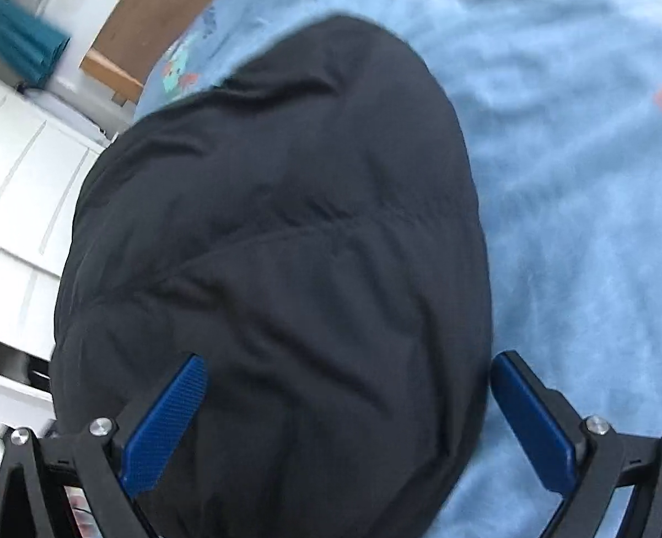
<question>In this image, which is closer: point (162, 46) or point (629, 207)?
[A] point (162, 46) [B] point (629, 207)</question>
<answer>B</answer>
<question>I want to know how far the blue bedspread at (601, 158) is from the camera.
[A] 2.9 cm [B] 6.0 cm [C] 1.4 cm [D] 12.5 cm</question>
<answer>D</answer>
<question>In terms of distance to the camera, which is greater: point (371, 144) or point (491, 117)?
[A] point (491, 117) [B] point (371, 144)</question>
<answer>A</answer>
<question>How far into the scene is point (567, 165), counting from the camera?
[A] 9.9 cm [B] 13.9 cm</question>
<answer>B</answer>
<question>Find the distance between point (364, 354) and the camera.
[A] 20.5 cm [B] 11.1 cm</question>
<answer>B</answer>
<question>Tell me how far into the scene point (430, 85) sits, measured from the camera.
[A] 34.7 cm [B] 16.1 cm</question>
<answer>B</answer>
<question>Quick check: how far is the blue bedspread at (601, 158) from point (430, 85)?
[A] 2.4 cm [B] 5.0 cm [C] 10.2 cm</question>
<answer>C</answer>
